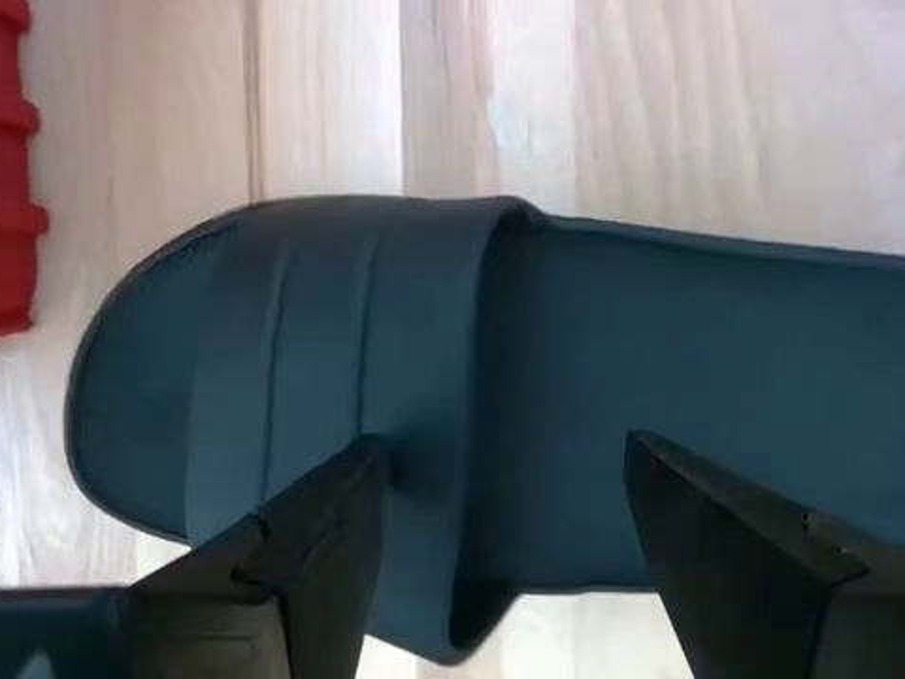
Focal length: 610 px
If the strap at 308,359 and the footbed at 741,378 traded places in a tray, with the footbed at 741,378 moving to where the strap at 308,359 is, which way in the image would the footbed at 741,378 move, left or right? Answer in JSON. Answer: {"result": "left"}
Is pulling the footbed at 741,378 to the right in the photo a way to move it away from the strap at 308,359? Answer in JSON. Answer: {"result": "yes"}
